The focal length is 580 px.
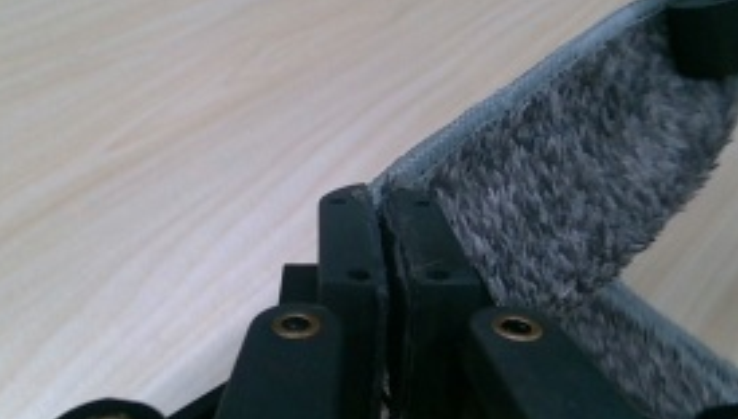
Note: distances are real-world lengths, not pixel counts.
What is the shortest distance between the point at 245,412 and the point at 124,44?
31.5cm

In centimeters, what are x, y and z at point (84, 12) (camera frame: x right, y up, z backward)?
(-17.2, 11.9, -33.7)

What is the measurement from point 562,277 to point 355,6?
0.272 m

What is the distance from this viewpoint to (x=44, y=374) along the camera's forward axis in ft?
0.669

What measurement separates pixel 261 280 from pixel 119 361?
0.062 meters

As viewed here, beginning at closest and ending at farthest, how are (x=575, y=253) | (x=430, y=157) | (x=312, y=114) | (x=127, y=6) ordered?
1. (x=430, y=157)
2. (x=575, y=253)
3. (x=312, y=114)
4. (x=127, y=6)

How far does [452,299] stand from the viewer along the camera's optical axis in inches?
3.17

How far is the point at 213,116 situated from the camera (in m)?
0.294

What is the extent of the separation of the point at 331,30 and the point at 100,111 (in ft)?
0.463

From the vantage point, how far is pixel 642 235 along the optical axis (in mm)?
156

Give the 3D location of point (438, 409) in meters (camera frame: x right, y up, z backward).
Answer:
(0.010, -0.028, -0.084)

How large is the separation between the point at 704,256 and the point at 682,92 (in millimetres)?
139

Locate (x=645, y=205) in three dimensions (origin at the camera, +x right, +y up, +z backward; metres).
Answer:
(0.071, 0.001, -0.155)

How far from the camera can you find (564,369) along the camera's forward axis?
67mm

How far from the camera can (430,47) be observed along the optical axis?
1.140 feet

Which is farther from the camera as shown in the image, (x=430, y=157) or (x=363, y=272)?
(x=430, y=157)

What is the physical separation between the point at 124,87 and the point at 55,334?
0.466ft

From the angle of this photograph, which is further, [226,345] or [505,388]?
[226,345]

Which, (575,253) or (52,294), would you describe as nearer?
(575,253)

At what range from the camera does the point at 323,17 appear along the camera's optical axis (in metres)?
0.354

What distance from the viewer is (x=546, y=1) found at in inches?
15.35

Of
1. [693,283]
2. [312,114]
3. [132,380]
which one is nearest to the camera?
[132,380]

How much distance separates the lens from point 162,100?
0.974 ft
